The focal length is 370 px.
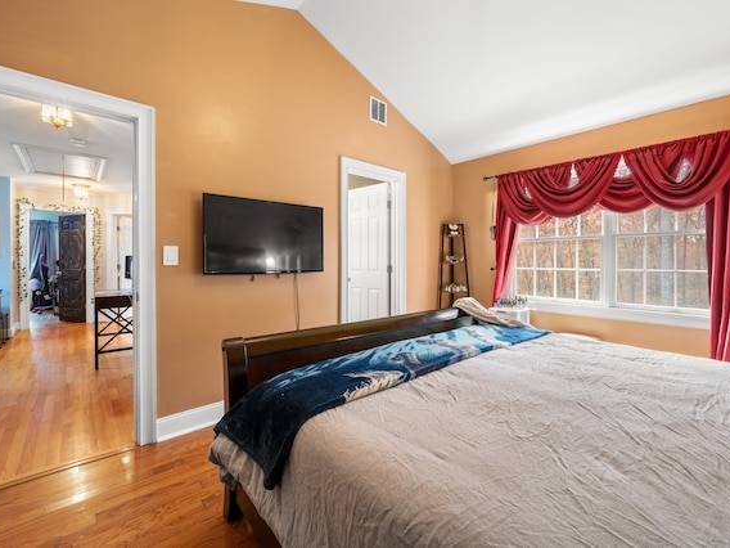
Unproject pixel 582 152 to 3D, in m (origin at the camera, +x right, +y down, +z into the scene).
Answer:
(2.08, -1.16, 3.44)

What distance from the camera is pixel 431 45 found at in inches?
121

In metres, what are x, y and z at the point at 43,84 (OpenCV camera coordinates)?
(-1.73, -1.02, 2.04)

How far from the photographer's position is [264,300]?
296 cm

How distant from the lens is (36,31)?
2.03 metres

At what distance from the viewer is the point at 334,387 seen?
1292 millimetres

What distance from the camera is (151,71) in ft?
7.89

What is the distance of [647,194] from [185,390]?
3.86 meters

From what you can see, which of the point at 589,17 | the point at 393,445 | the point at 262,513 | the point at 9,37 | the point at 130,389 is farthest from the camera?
the point at 130,389

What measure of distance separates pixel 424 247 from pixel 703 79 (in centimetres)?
269

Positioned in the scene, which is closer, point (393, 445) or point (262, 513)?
point (393, 445)

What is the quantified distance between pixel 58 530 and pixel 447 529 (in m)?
1.90

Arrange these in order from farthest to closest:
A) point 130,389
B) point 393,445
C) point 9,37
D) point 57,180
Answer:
point 57,180 > point 130,389 > point 9,37 > point 393,445

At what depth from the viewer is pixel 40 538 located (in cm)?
161

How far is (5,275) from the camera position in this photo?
5478 mm

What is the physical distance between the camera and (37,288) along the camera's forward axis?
7639 millimetres

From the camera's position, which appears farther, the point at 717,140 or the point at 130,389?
the point at 130,389

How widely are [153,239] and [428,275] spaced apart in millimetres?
2856

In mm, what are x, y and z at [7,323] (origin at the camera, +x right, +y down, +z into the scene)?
(-4970, 689, 5288)

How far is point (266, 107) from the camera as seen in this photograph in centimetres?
293

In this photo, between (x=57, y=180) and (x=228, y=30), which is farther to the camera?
(x=57, y=180)

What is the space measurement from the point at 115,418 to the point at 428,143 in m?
3.98

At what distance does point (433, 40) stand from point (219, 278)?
8.40 feet
